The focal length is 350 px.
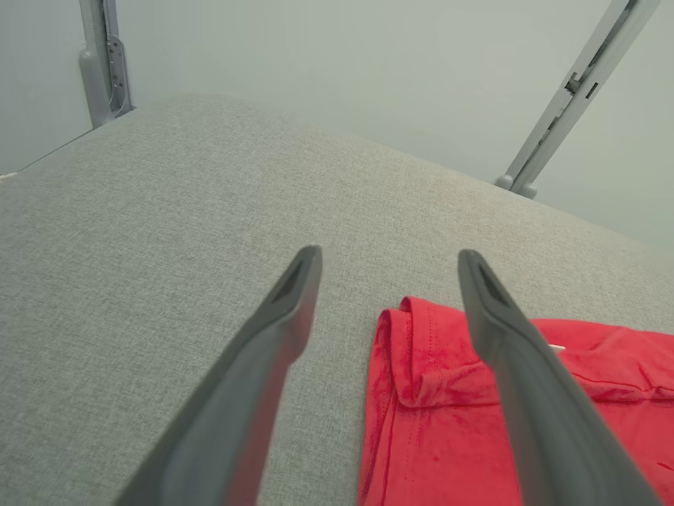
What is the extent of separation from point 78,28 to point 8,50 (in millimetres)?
145

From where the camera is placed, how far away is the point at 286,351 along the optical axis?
0.08 m

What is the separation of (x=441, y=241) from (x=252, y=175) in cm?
19.5

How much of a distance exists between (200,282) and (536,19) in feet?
2.47

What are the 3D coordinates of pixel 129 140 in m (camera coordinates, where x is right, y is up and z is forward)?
(-0.204, 0.111, 0.354)

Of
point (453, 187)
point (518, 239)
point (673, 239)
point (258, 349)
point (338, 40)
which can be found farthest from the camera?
point (673, 239)

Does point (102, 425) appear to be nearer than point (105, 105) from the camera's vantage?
Yes

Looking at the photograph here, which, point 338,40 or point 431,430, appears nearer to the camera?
point 431,430

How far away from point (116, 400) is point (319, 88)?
2.460 feet

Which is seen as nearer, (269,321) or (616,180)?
(269,321)

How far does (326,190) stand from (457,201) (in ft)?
0.53

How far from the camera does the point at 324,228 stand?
0.30 meters

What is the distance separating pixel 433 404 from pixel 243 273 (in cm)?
15.7

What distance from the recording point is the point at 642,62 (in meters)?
0.58

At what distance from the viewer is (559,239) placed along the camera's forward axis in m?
0.39

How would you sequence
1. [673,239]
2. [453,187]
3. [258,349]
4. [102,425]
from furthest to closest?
[673,239], [453,187], [102,425], [258,349]

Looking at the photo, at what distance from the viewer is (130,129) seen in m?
0.37

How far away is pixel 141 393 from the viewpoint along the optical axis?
198mm

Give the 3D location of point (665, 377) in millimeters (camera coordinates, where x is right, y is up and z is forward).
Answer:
(267, -103, 242)

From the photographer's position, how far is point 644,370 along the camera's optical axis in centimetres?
24.0

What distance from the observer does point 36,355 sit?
20.2 centimetres

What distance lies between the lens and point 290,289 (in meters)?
0.09

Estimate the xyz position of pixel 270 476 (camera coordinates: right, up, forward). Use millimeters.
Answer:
(-34, -116, 184)
